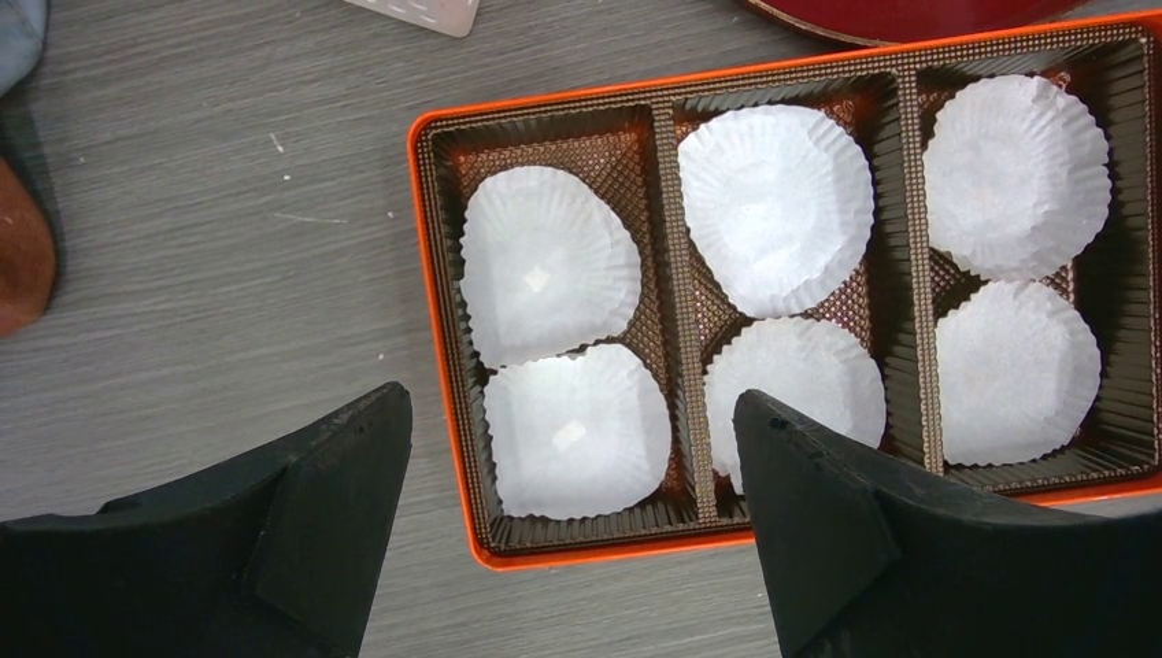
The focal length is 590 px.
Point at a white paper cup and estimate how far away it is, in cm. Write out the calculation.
Location: (550, 287)
Opposite edges: (527, 168), (566, 350)
Apparent size = sqrt((566 - 527)^2 + (350 - 168)^2) = 186 px
Actual size: about 9.1 cm
Depth = focal length * actual size / apparent size = 590 * 9.1 / 186 = 28.9 cm
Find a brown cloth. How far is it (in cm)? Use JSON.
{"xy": [30, 240], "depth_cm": 28.6}
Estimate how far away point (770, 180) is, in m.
0.289
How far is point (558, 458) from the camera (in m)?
0.307
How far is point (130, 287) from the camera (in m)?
0.306
